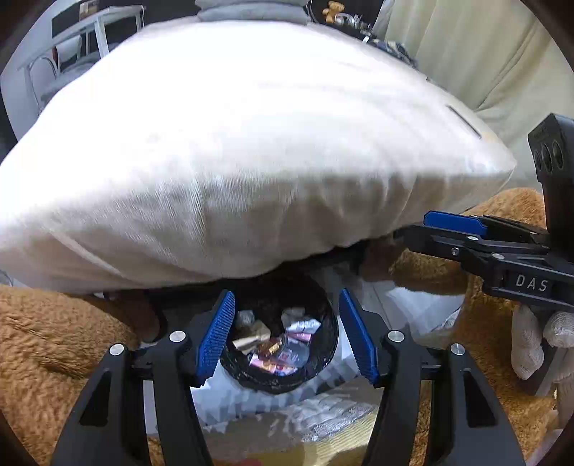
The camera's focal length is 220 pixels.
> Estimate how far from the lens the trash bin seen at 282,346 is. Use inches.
18.8 in
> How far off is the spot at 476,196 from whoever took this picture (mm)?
377 mm
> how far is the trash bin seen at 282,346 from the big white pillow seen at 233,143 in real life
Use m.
0.455 m
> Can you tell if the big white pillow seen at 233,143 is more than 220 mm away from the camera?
No
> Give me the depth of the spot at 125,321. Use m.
0.232 m
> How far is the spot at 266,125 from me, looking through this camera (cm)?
17.9 cm
